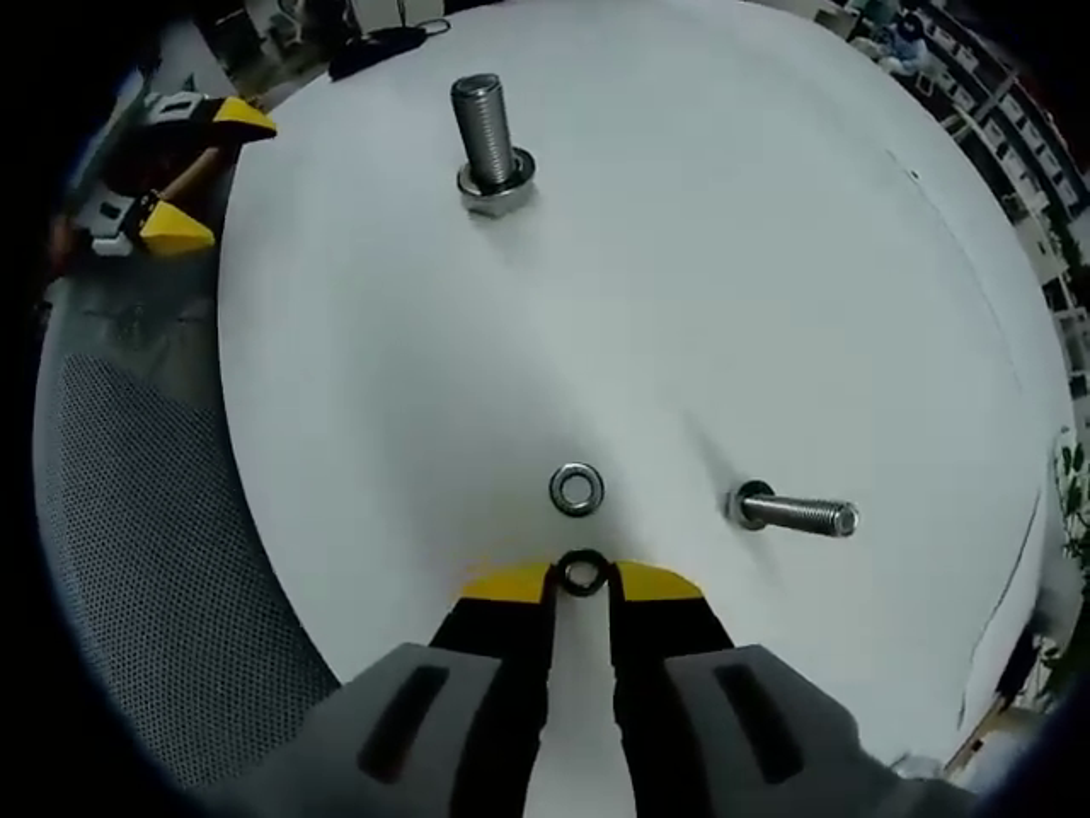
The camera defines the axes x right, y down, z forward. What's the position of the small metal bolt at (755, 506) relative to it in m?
(0.065, 0.035, 0.109)
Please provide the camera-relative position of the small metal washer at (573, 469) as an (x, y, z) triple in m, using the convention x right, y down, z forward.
(0.002, 0.022, 0.129)
